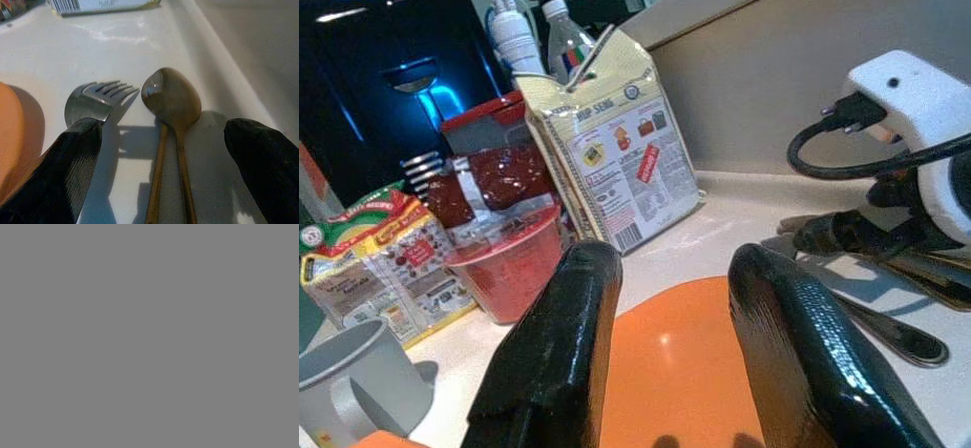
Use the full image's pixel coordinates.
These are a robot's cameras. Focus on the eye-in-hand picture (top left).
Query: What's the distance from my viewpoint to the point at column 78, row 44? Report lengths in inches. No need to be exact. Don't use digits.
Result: eight inches
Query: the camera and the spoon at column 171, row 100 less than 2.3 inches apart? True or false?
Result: false
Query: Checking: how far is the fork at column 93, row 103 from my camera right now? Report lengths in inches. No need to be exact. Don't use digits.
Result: five inches
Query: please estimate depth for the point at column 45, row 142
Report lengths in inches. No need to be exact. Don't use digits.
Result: five inches
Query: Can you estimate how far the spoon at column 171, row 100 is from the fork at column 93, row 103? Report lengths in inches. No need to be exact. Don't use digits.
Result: two inches
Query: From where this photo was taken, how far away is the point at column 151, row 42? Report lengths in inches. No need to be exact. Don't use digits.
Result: eight inches
